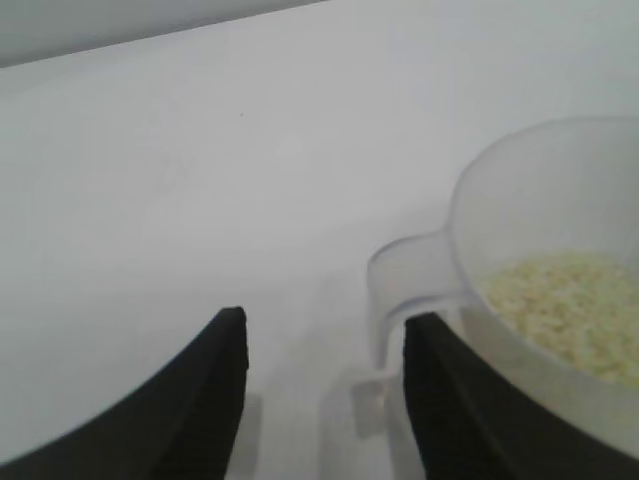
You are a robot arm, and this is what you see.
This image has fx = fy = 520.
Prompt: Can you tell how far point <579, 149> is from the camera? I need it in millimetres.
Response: Approx. 227 mm

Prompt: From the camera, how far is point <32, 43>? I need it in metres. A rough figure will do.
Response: Approx. 0.33 m

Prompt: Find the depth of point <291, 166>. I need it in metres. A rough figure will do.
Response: Approx. 0.24 m

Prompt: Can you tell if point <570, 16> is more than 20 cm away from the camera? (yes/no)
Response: Yes

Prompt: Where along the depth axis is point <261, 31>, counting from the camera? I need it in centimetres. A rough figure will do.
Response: Approx. 34 cm

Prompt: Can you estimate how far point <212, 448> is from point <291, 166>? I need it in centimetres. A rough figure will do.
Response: Approx. 16 cm

